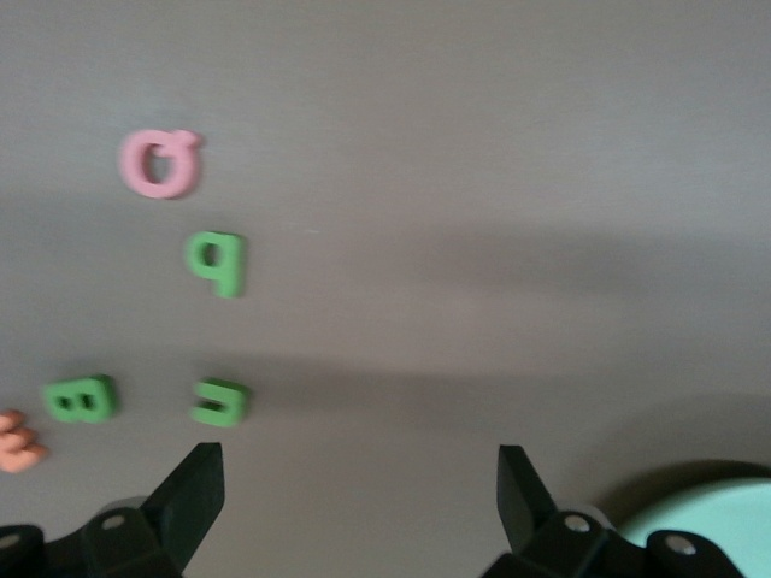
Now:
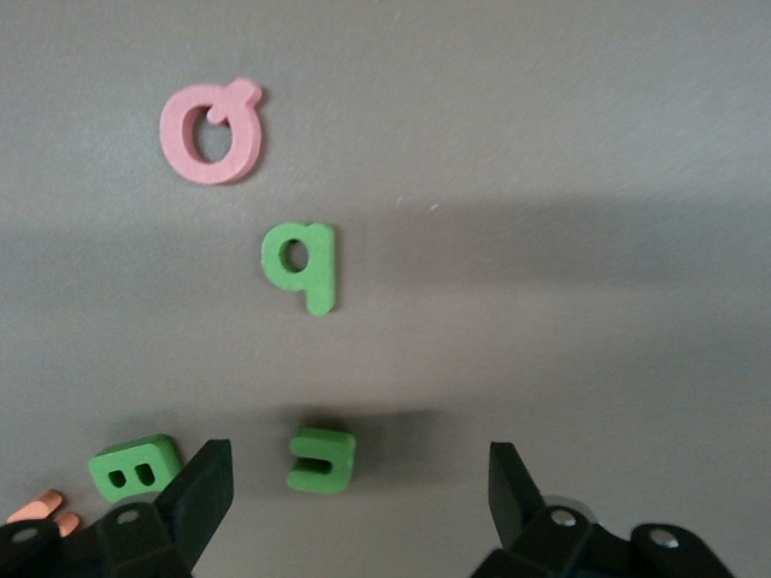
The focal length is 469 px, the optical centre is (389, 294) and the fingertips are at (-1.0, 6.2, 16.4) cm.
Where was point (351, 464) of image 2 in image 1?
[244, 406]
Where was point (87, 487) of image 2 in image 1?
[40, 408]
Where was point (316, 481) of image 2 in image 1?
[213, 416]
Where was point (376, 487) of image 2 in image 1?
[266, 422]
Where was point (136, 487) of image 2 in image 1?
[80, 411]
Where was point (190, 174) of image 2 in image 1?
[139, 189]
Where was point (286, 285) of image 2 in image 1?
[202, 274]
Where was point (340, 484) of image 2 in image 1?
[234, 420]
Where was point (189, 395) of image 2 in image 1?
[124, 346]
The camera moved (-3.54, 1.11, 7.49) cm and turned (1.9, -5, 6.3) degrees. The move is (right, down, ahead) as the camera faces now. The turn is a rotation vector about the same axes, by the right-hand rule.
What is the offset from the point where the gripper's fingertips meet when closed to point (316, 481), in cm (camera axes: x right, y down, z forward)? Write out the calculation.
Match in image 1: (213, 416)
Lens distortion: small
Corrected for the turn = (213, 416) rotated by (-1.9, 5, -6.3) degrees = (272, 445)
Shift in x = 272 - 316 = -44 px
Pixels from centre = 272 - 389 = -117 px
Depth = (focal length * move right - pixels from centre * move ahead) / shift = (469 * (-3.54) - (-117) * 7.49) / (-44) = (-1660.26 - (-876.33)) / (-44) = -783.93 / (-44) = 17.8 cm
Right of the camera = (x - centre x) * depth / focal length = (316 - 389) * 17.8 / 469 = -2.8 cm
Down from the camera = (y - centre y) * depth / focal length = (481 - 294) * 17.8 / 469 = 7.1 cm
Offset = (right, down, depth) - fingertips = (-2.8, 7.1, 17.8) - (-1.0, 6.2, 16.4) = (-1.8, 0.9, 1.4) cm
Between the fingers? maybe
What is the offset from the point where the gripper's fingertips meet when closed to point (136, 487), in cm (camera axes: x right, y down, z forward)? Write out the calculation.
Match in image 1: (80, 411)
Lens distortion: small
Corrected for the turn = (80, 411) rotated by (-1.9, 5, -6.3) degrees = (148, 451)
Shift in y = 451 - 487 = -36 px
Pixels from centre = 451 - 294 = 157 px
Depth = (focal length * move down - pixels from centre * move ahead) / shift = (469 * 1.11 - 157 * 7.49) / (-36) = (520.59 - 1175.93) / (-36) = -655.34 / (-36) = 18.2 cm
Right of the camera = (x - centre x) * depth / focal length = (136 - 389) * 18.2 / 469 = -9.8 cm
Down from the camera = (y - centre y) * depth / focal length = (487 - 294) * 18.2 / 469 = 7.5 cm
Offset = (right, down, depth) - fingertips = (-9.8, 7.5, 18.2) - (-1.0, 6.2, 16.4) = (-8.8, 1.3, 1.8) cm
Between the fingers? no
